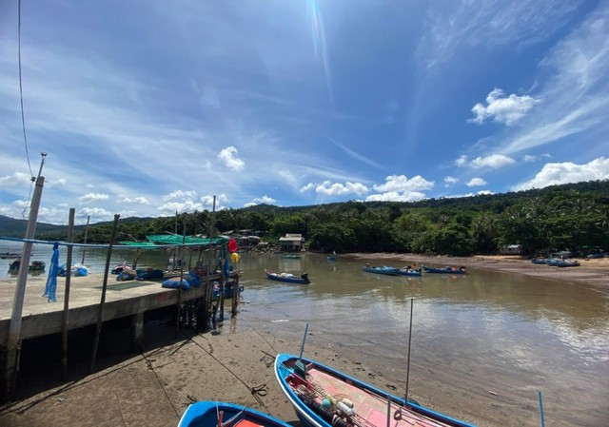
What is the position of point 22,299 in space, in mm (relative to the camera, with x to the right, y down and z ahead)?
(-8138, 2470, 9047)

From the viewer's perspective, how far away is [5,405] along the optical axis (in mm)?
8875

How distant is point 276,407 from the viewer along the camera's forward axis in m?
9.98

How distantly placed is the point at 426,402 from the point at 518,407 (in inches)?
129

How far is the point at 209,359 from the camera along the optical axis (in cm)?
1329

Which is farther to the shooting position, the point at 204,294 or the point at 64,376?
the point at 204,294

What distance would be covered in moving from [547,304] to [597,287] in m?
16.0

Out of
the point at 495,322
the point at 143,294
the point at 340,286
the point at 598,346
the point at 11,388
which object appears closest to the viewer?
the point at 11,388

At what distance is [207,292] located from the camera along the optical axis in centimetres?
1839

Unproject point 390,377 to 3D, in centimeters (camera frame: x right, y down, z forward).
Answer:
(353, 670, 1284)

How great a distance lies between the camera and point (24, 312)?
976 centimetres

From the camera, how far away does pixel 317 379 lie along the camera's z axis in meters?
10.0

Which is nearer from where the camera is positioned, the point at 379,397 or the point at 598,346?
the point at 379,397

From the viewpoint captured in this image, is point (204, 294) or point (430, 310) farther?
point (430, 310)

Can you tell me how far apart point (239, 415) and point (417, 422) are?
14.9 feet

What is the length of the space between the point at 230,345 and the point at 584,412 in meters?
13.9

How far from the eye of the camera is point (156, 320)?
18.8m

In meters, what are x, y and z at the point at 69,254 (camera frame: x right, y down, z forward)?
(-8.21, 1.43, 10.98)

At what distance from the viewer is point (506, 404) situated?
11.1 meters

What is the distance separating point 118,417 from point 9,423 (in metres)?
2.60

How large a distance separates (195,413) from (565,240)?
269 ft

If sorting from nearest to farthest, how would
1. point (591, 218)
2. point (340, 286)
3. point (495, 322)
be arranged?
point (495, 322), point (340, 286), point (591, 218)

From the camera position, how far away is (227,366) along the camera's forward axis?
41.6 feet
